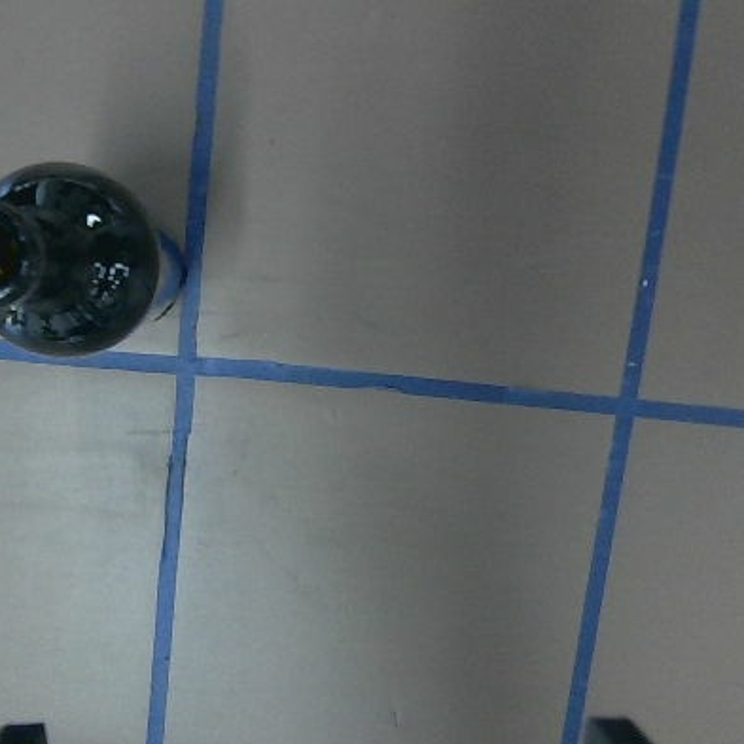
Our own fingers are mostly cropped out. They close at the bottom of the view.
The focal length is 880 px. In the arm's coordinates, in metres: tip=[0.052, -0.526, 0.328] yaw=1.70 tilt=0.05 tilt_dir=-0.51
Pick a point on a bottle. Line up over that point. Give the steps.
Bottle: pixel (61, 262)
Spot straight below the gripper: (283, 442)
Offset right in the picture ~ -0.076 m
Offset up in the picture ~ 0.092 m
Picture right, in the arm's axes = (cos(yaw), sin(yaw)) = (cos(1.70), sin(1.70)) = (-0.129, 0.992)
Picture up, in the arm's axes = (-sin(yaw), cos(yaw)) = (-0.992, -0.129)
Move = offset right * picture right + offset up * picture up = -0.076 * (-0.129, 0.992) + 0.092 * (-0.992, -0.129) = (-0.081, -0.087) m
New position = tip + move = (0.052, -0.526) + (-0.081, -0.087) = (-0.029, -0.613) m
Distance to move = sqrt((-0.081)**2 + (-0.087)**2) = 0.119 m
Lined up to begin with (within 0.02 m)? 0.119 >= 0.02, so no
